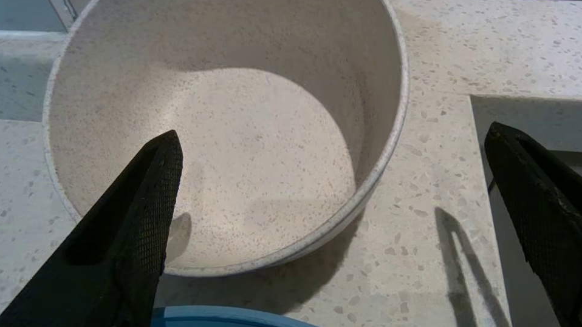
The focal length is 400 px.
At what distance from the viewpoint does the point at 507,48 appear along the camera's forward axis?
0.22 m

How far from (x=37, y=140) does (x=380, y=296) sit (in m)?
0.18

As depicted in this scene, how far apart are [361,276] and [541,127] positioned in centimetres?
14.4

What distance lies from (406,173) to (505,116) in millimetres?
80

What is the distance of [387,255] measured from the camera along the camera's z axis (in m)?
0.15

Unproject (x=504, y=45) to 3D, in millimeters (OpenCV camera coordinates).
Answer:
(125, -69, 225)

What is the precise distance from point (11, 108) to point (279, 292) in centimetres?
17.5

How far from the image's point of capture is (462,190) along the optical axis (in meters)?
0.17

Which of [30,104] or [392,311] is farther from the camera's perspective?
[30,104]

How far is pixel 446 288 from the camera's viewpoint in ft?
0.46

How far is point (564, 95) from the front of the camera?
7.75 inches

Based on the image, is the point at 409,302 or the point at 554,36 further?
the point at 554,36

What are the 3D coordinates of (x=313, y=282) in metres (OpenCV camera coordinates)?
(0.008, 0.045, 0.146)

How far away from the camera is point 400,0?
0.26 metres

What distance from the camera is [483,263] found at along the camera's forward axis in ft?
0.48

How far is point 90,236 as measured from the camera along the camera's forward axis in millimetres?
95
